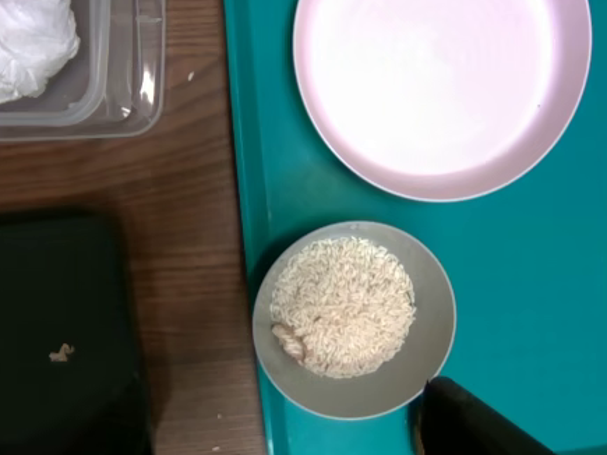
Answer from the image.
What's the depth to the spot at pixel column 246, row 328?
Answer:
0.307 m.
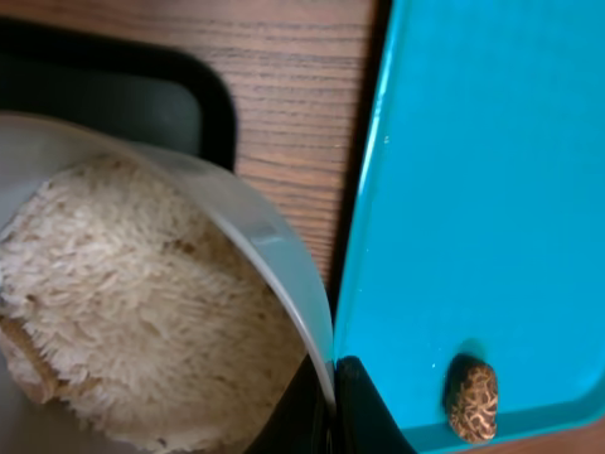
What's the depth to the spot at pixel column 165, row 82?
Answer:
0.182 m.
